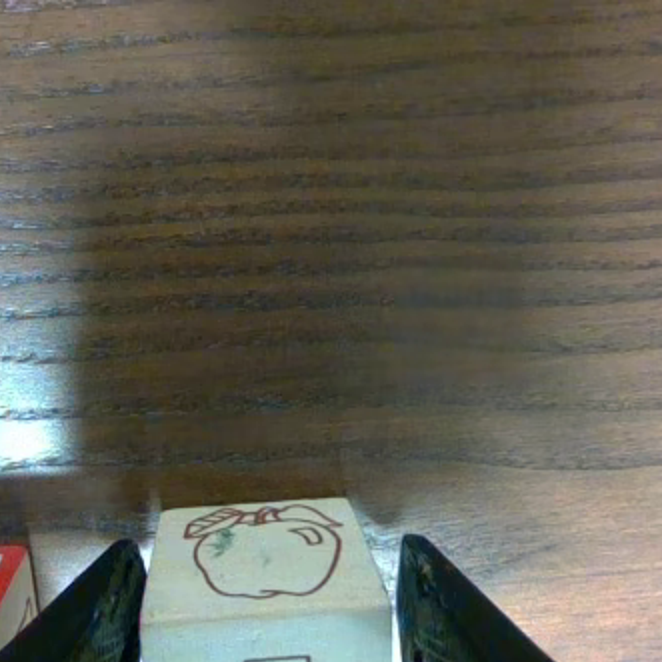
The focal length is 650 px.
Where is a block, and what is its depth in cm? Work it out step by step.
Pixel: (269, 603)
Opposite edges: (143, 609), (389, 609)
Size in the image = 389 − 143 = 246 px
True size ≈ 3.0 cm
Depth = focal length × true size / size in the image = 650 × 3.0 / 246 = 7.9 cm
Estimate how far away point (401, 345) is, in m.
0.10
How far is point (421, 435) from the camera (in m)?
0.10
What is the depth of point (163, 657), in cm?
7.7
